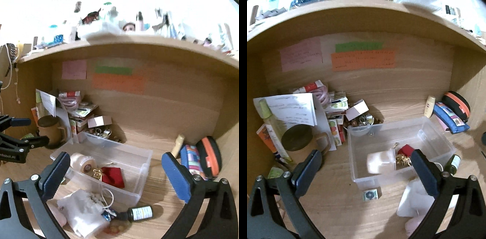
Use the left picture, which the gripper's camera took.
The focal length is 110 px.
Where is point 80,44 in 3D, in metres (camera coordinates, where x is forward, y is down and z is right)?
(0.179, -0.148, -0.074)

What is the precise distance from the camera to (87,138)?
402mm

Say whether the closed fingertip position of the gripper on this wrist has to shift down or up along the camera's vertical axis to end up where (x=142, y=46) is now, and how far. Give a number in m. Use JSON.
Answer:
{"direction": "up", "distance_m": 0.175}

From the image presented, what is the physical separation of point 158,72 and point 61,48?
0.302 m

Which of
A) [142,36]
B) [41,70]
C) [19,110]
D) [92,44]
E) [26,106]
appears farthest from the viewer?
[41,70]

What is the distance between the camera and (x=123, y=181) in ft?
0.981

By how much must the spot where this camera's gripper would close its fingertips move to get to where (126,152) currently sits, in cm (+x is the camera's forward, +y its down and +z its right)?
(22.9, 6.6, 2.6)

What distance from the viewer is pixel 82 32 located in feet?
0.509

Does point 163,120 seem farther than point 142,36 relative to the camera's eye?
Yes

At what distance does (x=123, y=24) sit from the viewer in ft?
0.979

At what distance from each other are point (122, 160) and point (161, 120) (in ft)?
0.667

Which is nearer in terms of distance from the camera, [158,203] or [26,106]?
[158,203]

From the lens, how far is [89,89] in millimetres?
459

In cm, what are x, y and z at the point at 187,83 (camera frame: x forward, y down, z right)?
(32.4, -12.2, 23.2)

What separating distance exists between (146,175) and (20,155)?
25.0 cm

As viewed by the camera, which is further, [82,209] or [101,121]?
[101,121]

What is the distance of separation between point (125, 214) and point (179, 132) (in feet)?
1.113

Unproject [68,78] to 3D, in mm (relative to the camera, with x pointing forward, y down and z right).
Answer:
(471, -196, -240)

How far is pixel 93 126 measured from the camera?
424 mm

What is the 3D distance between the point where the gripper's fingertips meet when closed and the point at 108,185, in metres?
0.131

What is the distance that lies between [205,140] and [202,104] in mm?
124

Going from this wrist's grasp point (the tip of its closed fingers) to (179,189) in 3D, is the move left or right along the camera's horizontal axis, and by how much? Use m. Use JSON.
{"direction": "right", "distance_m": 0.051}

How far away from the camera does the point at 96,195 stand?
23.9cm

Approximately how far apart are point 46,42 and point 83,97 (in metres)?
0.271

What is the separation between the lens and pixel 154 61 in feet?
1.099

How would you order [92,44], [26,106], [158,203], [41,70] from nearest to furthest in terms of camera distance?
[92,44], [158,203], [26,106], [41,70]

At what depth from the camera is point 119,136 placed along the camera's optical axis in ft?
1.602
